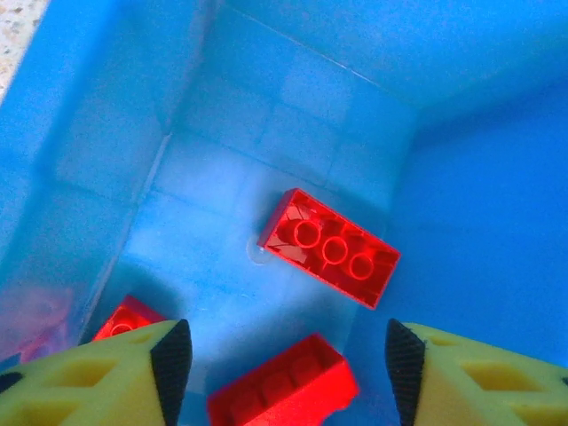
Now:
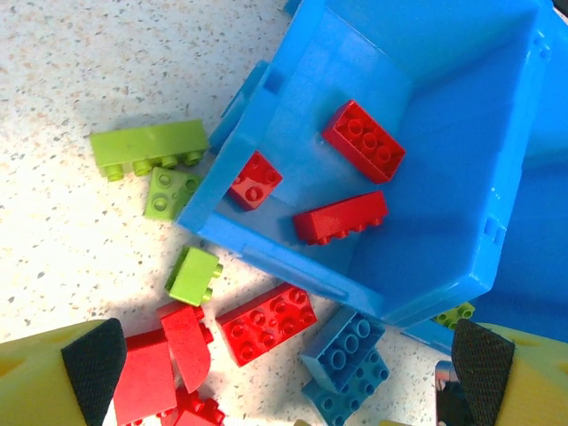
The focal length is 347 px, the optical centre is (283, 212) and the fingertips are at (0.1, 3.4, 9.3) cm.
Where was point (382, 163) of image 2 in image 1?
[359, 282]
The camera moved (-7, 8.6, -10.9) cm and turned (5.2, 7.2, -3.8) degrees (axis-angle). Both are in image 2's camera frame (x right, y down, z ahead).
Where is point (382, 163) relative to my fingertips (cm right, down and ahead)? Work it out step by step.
Same point in image 1: (359, 282)
Lens distortion: small
Corrected for the turn = (359, 282) rotated by (-5.2, -7.2, 3.8) degrees = (310, 317)
Disparity in y = 317 - 163 = 154 px
Pixels from centre = 317 - 212 = 105 px
Depth = (focal length · move down - pixels from centre · move ahead) / disparity = (347 · 8.6 - 105 · (-10.9)) / 154 = (2984.2 - (-1144.5)) / 154 = 4128.7 / 154 = 26.8 cm
Right of the camera = (x - centre x) · depth / focal length = (382 - 283) · 26.8 / 347 = 7.6 cm
Down from the camera = (y - centre y) · depth / focal length = (163 - 212) · 26.8 / 347 = -3.8 cm
From the fingertips = (right, down, depth) - fingertips = (7.6, -3.8, 26.8) - (0.1, 3.4, 9.3) = (7.5, -7.2, 17.5) cm
Between the fingers? no
